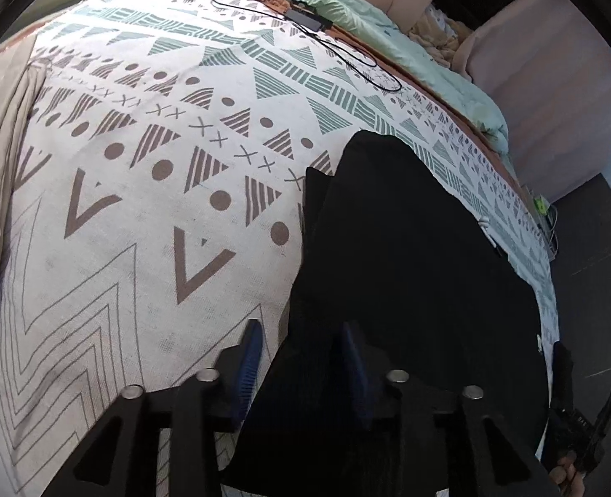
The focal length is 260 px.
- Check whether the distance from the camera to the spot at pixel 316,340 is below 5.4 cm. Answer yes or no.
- No
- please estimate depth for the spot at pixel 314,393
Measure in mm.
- 116 mm
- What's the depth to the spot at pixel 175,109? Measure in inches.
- 6.8 in
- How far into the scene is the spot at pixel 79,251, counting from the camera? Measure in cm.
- 10.1 cm
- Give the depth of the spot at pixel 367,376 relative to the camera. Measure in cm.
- 7.5 cm
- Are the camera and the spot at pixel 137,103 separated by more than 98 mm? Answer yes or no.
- Yes
